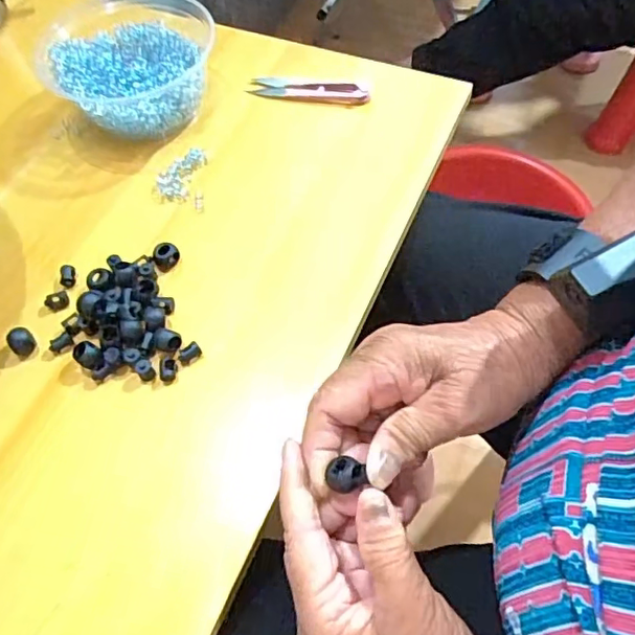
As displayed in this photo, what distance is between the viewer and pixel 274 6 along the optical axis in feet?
4.079

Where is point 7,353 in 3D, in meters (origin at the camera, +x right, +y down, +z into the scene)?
(-0.196, 0.022, 0.379)

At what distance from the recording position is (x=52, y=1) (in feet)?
1.880

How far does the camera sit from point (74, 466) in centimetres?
35.1

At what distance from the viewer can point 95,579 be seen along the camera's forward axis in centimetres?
32.1

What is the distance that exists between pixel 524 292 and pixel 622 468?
11.5 cm

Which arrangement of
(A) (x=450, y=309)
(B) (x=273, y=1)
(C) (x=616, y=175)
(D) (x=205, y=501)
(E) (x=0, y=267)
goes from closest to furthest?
(D) (x=205, y=501) < (E) (x=0, y=267) < (A) (x=450, y=309) < (C) (x=616, y=175) < (B) (x=273, y=1)

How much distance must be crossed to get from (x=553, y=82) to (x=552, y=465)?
3.896ft

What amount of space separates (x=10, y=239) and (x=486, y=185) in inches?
30.22

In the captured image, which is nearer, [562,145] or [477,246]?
[477,246]

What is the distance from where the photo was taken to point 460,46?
3.084 ft

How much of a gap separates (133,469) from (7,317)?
141 mm

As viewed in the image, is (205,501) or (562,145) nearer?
(205,501)

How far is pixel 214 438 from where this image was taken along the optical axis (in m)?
0.359

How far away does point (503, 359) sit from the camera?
286mm

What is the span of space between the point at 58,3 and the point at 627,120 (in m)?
0.933

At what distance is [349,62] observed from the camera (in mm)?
489

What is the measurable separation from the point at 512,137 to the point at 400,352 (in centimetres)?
100.7

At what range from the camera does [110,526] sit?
334 mm

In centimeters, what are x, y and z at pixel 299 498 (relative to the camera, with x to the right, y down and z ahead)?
(-0.8, 8.7, 28.5)

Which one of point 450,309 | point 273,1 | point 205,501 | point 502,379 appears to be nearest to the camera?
point 502,379

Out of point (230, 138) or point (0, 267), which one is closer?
point (0, 267)

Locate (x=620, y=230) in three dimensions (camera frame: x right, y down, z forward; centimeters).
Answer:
(15.2, -4.3, 29.0)
